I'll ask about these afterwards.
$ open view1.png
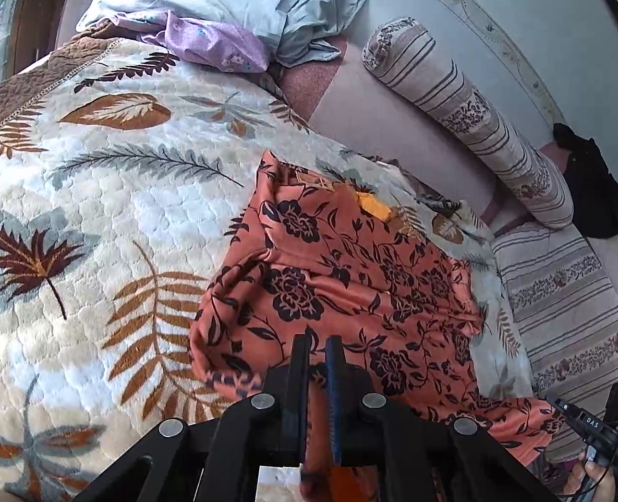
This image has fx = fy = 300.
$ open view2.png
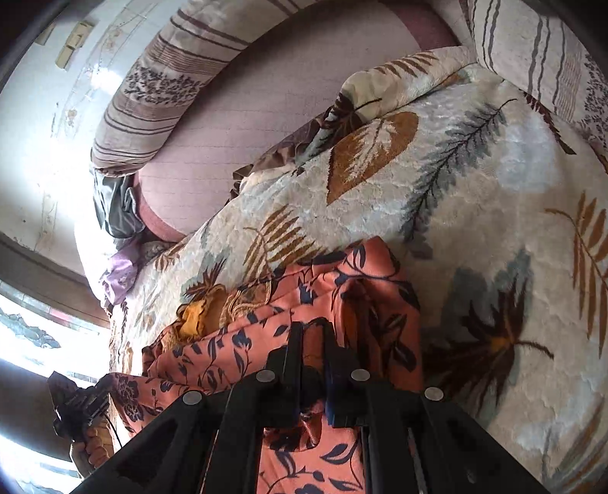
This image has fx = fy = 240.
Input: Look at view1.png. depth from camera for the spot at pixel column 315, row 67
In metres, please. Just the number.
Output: 0.581
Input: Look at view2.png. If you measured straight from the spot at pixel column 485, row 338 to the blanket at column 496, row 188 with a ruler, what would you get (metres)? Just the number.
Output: 0.134
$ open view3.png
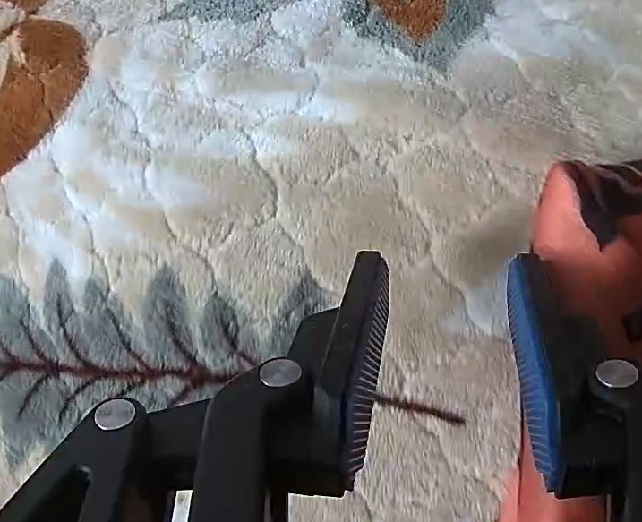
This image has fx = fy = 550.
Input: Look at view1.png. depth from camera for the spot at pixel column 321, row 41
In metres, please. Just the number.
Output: 0.559
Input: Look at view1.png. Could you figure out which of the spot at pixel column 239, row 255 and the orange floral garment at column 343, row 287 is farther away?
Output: orange floral garment at column 343, row 287
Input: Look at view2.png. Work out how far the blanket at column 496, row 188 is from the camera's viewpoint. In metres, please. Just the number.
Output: 0.160
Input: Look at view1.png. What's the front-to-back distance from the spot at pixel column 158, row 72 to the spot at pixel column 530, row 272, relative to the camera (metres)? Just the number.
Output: 0.285
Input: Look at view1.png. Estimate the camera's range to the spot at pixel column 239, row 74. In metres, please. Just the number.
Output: 0.532
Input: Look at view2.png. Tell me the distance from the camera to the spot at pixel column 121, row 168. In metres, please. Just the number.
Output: 0.352
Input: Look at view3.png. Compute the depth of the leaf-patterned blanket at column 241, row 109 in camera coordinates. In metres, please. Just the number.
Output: 0.173
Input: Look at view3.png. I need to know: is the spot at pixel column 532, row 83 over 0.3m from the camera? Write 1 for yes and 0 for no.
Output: 0
